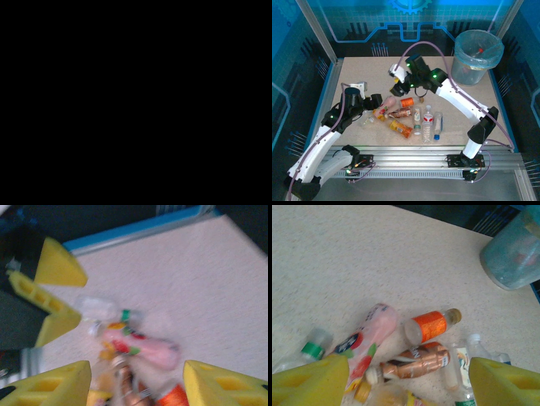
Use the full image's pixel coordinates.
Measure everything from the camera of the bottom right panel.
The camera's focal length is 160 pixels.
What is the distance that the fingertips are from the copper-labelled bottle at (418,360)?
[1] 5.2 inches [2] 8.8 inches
2
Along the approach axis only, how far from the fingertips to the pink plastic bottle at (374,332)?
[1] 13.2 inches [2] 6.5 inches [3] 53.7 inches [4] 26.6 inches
2
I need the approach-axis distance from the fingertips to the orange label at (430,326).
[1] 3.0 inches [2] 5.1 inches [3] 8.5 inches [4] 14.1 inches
3
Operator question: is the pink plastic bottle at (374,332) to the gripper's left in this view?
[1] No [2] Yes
2
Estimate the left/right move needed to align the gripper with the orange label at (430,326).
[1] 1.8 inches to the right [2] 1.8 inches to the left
1
